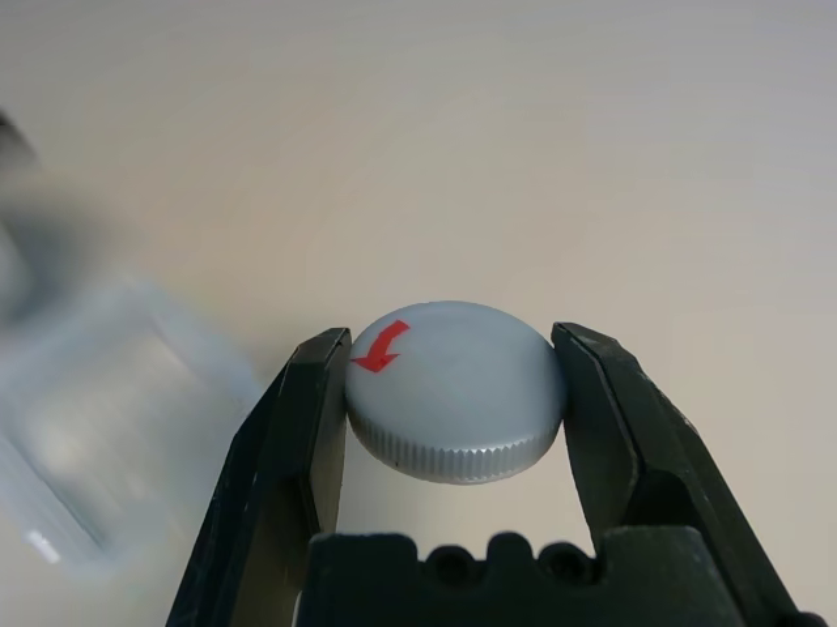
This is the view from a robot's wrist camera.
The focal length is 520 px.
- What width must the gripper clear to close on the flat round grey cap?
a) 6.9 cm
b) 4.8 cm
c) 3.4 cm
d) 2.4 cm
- b
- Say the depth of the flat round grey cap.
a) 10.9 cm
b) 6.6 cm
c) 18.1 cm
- a
